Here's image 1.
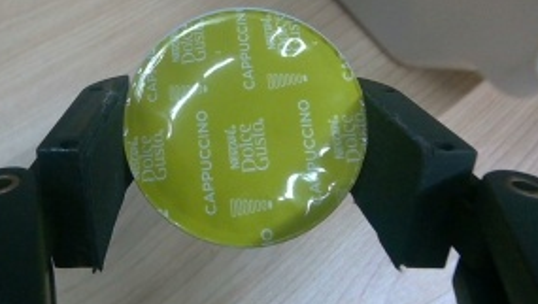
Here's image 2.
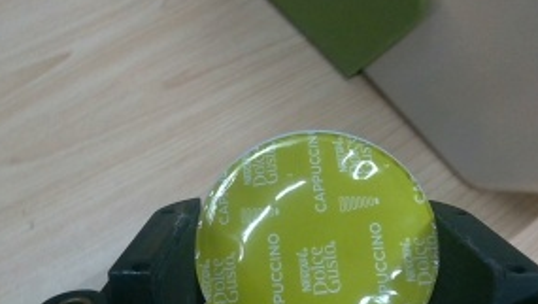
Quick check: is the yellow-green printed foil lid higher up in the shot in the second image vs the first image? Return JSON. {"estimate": "no"}
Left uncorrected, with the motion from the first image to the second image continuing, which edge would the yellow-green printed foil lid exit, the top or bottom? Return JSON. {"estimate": "bottom"}
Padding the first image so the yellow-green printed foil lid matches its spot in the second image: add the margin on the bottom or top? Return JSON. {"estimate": "top"}
